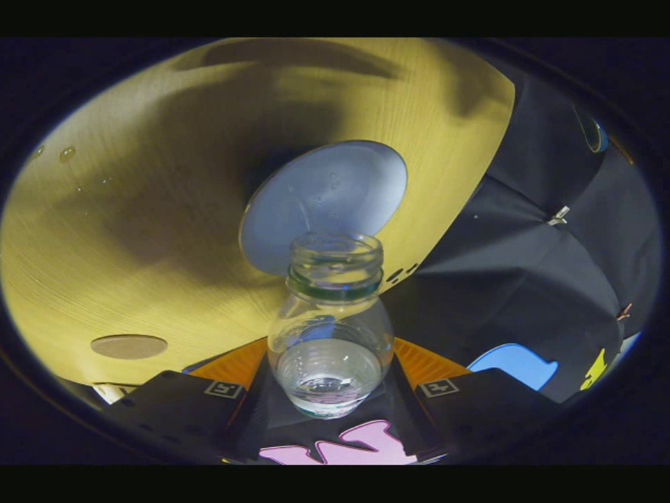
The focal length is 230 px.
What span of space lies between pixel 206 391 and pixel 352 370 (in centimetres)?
6.5

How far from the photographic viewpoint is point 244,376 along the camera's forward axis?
8.5 centimetres

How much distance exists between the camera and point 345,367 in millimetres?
92

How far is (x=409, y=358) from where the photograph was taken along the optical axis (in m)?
0.103

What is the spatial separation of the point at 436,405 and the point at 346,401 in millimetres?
52

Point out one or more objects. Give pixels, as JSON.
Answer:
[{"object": "open teacup", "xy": [322, 202]}, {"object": "water bottle", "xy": [329, 328]}]

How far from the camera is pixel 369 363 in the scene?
94 millimetres

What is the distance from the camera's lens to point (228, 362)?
95 mm

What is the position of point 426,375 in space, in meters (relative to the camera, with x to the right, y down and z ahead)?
(0.044, 0.063, 0.086)

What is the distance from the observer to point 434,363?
0.095m

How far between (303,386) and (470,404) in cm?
7.6

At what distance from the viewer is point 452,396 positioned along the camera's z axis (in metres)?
0.063

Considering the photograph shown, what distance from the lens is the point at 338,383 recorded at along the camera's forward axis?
0.091 m

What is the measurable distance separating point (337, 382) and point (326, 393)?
0.034 ft

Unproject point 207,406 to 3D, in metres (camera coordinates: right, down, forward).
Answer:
(-0.045, 0.061, 0.053)
